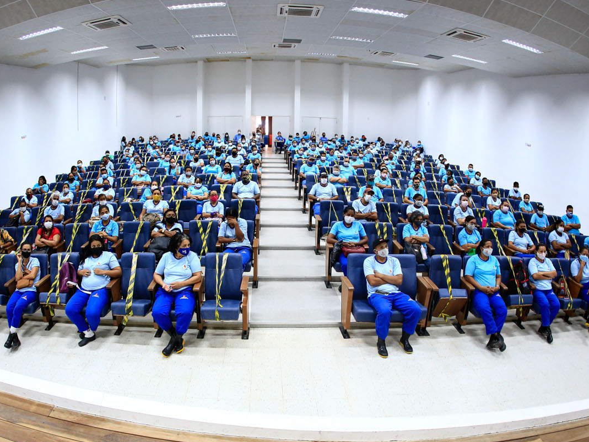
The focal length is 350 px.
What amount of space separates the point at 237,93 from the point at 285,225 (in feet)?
43.3

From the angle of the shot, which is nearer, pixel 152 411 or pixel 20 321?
pixel 152 411

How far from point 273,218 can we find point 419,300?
3641 mm

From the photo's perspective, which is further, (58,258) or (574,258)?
(574,258)

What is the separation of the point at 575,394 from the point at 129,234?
5.33 m

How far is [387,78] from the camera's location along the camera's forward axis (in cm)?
1876

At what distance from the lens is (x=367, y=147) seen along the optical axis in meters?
14.6

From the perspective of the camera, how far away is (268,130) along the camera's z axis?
18752 millimetres

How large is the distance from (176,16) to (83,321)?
23.6 feet

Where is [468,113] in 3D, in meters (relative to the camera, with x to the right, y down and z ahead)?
(6.65, -4.13, 14.36)

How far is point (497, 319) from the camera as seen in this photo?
12.6 ft

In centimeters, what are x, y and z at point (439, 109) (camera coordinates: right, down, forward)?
(641, -493, 1644)

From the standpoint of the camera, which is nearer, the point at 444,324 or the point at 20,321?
the point at 20,321

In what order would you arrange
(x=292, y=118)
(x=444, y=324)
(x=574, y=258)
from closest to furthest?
(x=444, y=324), (x=574, y=258), (x=292, y=118)

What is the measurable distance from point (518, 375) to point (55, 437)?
12.7 feet

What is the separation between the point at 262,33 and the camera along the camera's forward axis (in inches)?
403

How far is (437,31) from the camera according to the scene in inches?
345

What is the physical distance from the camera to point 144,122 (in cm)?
1741

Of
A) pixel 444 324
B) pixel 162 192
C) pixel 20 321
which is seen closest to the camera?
pixel 20 321

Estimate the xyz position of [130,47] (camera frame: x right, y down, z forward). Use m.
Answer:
(-4.92, -5.17, 10.35)

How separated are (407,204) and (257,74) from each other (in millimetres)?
13989

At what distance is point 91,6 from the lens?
6.55 meters

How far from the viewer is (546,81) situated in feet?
34.3
